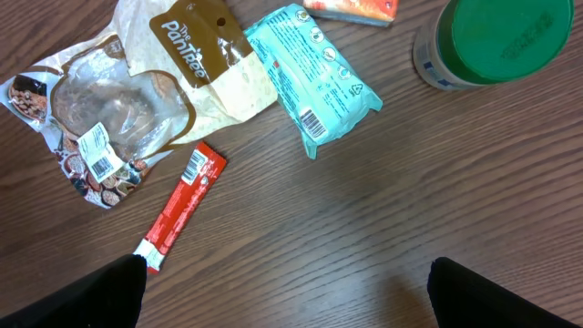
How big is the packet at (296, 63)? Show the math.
Real span ≈ 11.8 cm
Endpoints: (263, 19), (347, 132)
Span in pixels = √((347 − 263)² + (132 − 19)²) = 141 px
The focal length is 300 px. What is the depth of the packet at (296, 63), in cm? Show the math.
Depth = focal length × real span ÷ span in pixels = 300 × 11.8 ÷ 141 = 25.1 cm
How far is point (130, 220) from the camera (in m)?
0.321
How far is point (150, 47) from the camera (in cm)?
25.4
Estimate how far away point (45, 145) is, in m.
0.318
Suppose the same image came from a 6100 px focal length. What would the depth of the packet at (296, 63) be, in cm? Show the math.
Depth = focal length × real span ÷ span in pixels = 6100 × 11.8 ÷ 141 = 510.5 cm
